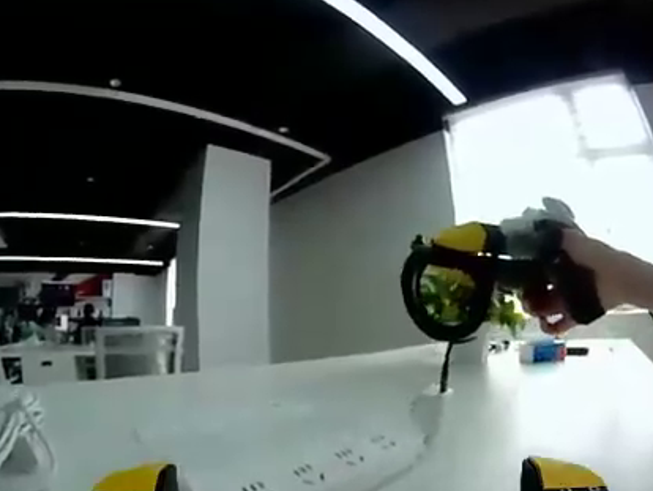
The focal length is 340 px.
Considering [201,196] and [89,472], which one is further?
[201,196]

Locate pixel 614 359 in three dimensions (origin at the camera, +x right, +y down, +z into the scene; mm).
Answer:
(836, 277, 656)

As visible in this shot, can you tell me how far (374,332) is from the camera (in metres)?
2.712

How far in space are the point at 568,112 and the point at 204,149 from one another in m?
3.036

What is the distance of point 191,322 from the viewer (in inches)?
100.74

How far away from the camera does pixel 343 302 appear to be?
2.995 m

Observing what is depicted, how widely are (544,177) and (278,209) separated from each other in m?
2.830

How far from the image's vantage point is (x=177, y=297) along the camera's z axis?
9.262 feet

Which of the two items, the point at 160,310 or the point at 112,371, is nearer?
the point at 112,371

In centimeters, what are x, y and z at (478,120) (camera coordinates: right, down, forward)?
(122.1, -109.0, 244.2)

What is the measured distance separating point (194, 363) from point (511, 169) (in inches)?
115.02

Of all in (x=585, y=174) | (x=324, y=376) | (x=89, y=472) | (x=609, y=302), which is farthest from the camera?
(x=585, y=174)

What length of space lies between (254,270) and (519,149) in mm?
2401

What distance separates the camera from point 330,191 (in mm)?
3368

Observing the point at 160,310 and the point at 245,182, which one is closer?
the point at 245,182

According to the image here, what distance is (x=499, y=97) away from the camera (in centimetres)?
225.0

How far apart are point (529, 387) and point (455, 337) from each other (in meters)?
0.374

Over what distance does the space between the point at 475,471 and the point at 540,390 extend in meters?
0.357

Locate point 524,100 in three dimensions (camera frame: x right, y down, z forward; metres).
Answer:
(1.527, -1.253, 2.163)

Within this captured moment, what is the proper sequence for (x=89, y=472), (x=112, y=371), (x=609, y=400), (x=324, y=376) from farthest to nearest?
(x=112, y=371) > (x=324, y=376) > (x=609, y=400) > (x=89, y=472)

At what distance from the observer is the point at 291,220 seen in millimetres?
3701

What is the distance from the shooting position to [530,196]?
2072 millimetres

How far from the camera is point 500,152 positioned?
2281mm
